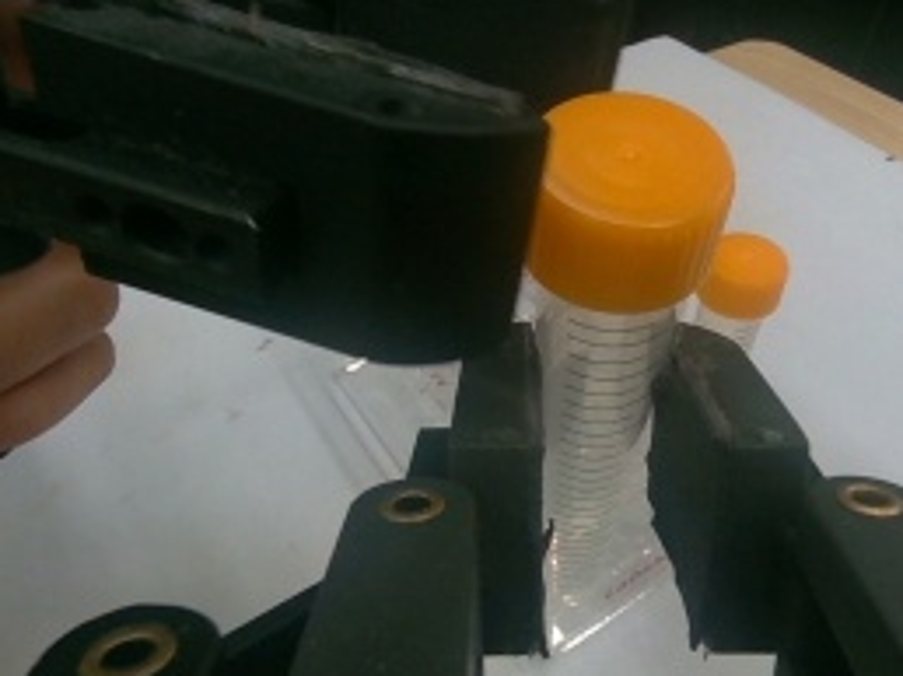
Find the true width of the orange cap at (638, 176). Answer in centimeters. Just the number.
1.5
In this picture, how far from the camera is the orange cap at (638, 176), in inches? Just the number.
2.5
